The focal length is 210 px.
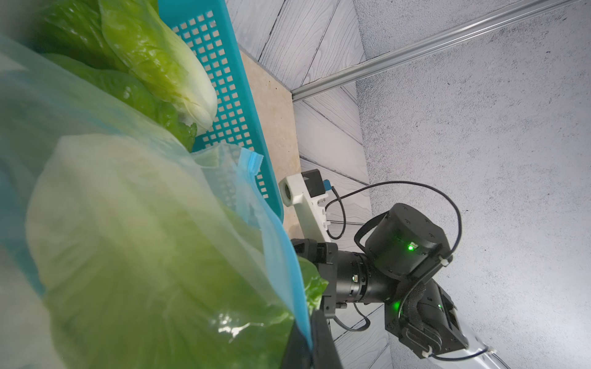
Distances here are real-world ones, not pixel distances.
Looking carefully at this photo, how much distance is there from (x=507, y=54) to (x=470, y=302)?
24.15 inches

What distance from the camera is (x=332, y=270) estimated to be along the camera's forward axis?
19.2 centimetres

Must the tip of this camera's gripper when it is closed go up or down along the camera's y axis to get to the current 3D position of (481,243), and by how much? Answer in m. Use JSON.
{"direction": "down", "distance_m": 0.070}

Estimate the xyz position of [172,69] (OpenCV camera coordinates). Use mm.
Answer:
(-119, -108, 189)

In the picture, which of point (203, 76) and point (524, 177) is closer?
point (203, 76)

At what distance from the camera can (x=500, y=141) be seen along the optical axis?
52.8 centimetres

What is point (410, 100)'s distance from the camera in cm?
60.2

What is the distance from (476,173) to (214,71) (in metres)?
0.65

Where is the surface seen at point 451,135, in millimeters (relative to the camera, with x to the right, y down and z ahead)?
(410, -155, 569)

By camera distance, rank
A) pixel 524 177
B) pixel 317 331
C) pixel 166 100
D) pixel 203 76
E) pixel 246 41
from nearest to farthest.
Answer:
pixel 317 331 → pixel 166 100 → pixel 203 76 → pixel 246 41 → pixel 524 177

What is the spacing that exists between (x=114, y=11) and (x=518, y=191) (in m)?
0.79

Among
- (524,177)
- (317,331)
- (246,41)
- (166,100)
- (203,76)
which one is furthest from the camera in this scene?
(524,177)

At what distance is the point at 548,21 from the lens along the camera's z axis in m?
0.48

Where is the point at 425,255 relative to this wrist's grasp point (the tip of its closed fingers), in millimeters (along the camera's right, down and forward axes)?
(123, 6, 112)

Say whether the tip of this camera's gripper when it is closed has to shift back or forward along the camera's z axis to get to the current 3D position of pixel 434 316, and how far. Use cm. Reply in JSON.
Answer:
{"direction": "forward", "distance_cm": 13.4}

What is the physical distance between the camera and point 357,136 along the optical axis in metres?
0.66

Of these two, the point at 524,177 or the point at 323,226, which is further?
the point at 524,177

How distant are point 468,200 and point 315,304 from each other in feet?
1.97

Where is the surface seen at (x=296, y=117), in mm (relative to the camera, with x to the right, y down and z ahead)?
(-21, -249, 705)

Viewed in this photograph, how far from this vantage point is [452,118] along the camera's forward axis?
56.6cm

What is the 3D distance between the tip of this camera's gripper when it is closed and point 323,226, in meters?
0.13

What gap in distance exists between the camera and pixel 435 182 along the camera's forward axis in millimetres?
592

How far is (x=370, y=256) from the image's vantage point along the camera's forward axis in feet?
0.76

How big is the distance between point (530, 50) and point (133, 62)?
2.596ft

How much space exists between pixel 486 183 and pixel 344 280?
0.56 m

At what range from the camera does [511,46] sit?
50.9 cm

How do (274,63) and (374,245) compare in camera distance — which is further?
(274,63)
